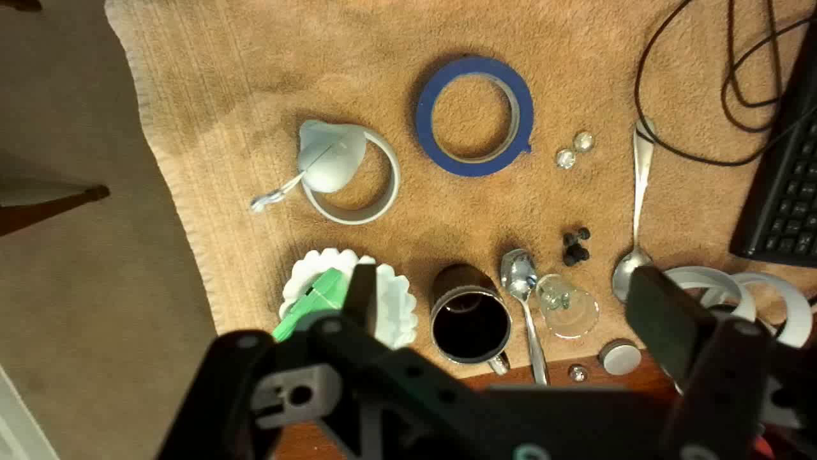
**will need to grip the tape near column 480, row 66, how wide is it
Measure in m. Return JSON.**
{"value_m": 0.105}

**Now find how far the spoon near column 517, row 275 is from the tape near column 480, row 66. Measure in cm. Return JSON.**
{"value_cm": 20.3}

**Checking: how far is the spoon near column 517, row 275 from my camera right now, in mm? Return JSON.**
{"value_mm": 469}

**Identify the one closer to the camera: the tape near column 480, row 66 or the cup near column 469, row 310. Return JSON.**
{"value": "tape"}

